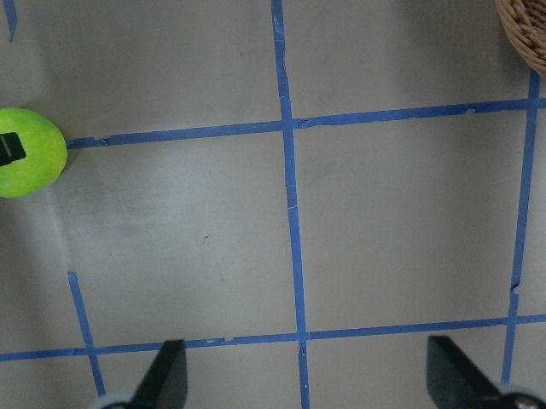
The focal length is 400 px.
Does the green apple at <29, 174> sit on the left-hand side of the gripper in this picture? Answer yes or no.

yes

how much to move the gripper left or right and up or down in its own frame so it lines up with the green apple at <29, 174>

Aligning the claw with the green apple at <29, 174> in gripper coordinates takes 22.2 centimetres to the left and 6.3 centimetres up.

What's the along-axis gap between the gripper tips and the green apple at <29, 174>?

The green apple at <29, 174> lies ahead of the gripper tips, along the gripper axis, by 18.6 centimetres.

